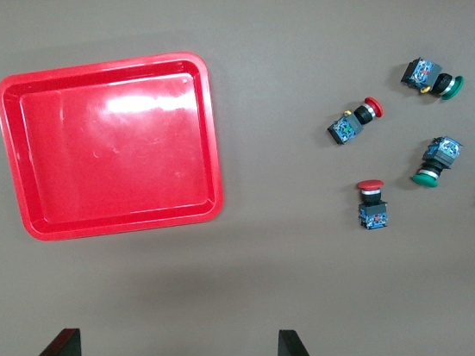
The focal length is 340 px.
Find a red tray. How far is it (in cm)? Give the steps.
Location: (109, 141)
Edges: (8, 160), (214, 134)
Size in pixels = √((214 - 8)² + (160 - 134)²) = 208 px
Actual size ≈ 33.3 cm
Depth = focal length · actual size / size in pixels = 340 · 33.3 / 208 = 54.4 cm
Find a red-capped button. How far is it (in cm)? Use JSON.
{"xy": [370, 184], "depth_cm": 54.1}
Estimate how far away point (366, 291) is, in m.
0.60
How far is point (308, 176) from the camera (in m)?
0.56
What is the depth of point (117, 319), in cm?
61.0
